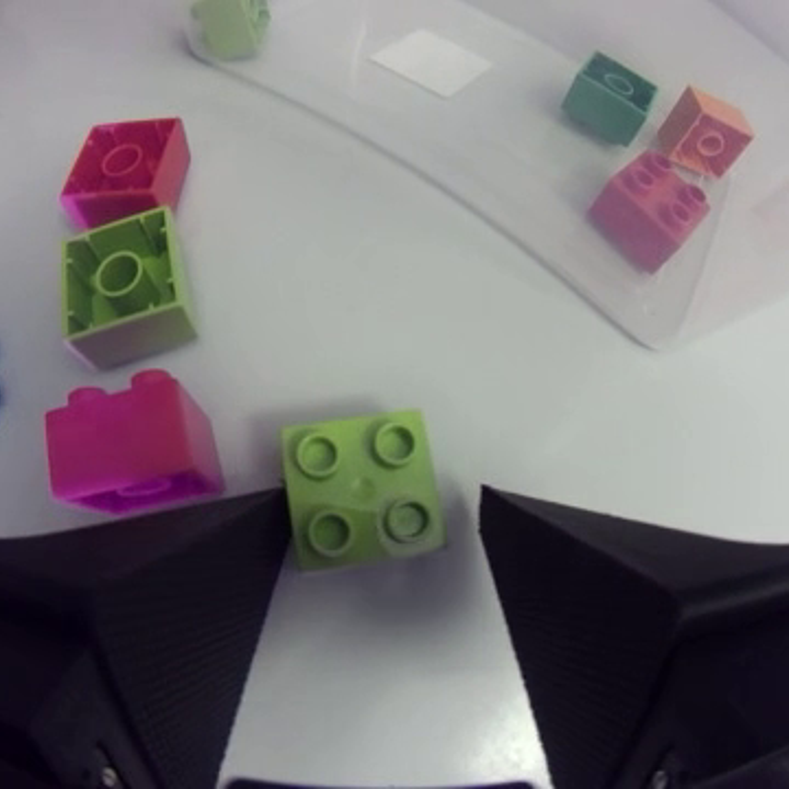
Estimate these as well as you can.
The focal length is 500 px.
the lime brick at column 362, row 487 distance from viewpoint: 0.101 metres.
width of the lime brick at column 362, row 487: 0.031 metres.
